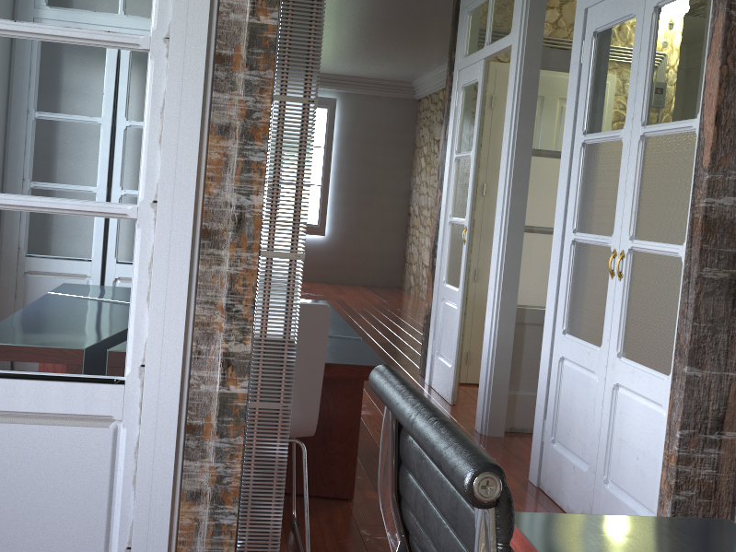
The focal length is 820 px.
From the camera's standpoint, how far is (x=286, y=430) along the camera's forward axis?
2149mm

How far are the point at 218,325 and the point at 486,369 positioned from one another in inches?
108

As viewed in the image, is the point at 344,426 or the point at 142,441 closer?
the point at 142,441

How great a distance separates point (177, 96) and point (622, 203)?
190cm

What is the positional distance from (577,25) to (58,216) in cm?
260

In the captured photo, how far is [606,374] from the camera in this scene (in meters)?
3.27

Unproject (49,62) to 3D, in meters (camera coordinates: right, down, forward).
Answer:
(-0.80, -0.54, 2.00)

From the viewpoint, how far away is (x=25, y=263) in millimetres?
2038

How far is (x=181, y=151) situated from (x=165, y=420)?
0.70m

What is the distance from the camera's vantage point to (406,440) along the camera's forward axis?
108 centimetres

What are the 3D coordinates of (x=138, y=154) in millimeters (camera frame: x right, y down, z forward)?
(-589, -312, 2061)

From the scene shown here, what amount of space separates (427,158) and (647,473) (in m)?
8.48

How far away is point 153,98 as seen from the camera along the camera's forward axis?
2.04m

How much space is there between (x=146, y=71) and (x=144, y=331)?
2.19ft

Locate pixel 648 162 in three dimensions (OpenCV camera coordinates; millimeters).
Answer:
(1044, -425, 3081)

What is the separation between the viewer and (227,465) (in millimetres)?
2150

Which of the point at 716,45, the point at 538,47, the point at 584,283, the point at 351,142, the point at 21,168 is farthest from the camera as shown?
the point at 351,142

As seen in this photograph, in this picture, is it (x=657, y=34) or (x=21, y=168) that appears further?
(x=657, y=34)

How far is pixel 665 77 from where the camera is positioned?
3.00m

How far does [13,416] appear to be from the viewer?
81.8 inches

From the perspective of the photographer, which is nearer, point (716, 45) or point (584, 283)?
point (716, 45)

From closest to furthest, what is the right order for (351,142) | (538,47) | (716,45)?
(716,45) < (538,47) < (351,142)

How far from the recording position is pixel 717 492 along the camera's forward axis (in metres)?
2.31
